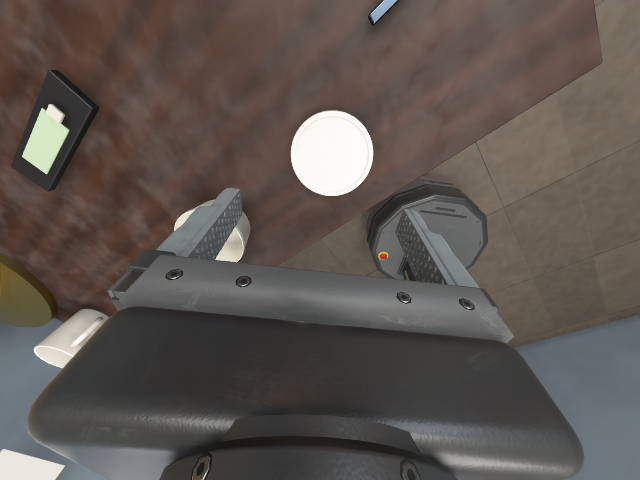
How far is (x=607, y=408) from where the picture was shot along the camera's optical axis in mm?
1356

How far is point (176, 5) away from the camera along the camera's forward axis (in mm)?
231

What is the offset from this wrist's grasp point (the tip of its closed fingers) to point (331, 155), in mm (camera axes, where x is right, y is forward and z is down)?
(13, 130, -87)

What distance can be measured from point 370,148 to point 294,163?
0.097 metres

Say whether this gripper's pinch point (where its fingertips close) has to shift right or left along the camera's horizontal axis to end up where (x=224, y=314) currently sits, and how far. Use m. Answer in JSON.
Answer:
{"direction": "left", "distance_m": 0.027}

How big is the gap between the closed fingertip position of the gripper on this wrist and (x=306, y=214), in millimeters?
191

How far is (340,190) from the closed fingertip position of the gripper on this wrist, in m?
0.164

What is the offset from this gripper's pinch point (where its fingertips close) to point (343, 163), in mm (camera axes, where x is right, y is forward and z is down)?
(29, 134, -78)

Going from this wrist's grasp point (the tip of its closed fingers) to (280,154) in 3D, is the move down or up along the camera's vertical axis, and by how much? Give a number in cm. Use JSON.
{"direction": "up", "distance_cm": 9.3}

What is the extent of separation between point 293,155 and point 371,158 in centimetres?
9.9

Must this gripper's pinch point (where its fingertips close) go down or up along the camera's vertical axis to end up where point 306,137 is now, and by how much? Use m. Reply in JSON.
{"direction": "up", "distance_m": 0.106}

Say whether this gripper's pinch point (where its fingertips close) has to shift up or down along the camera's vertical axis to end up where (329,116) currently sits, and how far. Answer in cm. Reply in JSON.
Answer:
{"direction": "up", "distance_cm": 12.3}

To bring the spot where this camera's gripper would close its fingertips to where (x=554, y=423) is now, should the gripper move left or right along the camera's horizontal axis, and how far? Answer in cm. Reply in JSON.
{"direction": "right", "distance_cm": 4.8}

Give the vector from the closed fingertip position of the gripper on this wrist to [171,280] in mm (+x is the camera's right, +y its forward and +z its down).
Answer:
(-45, -95, 32)

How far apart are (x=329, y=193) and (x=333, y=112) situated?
9.9 cm

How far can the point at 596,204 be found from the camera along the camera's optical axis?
45.33 inches

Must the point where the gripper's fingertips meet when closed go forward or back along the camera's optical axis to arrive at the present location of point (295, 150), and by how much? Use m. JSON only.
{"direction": "forward", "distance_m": 0.129}

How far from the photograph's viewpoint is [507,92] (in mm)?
249

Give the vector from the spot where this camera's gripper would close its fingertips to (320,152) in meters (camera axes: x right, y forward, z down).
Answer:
(-0.001, 0.129, -0.091)

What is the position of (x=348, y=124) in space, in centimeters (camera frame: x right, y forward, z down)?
(3.4, 27.2, -13.6)
